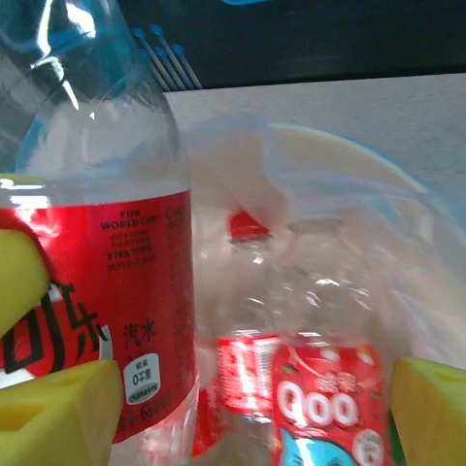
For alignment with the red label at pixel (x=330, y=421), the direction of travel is right.
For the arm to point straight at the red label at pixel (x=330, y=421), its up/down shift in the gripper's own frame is 3.4 in down.
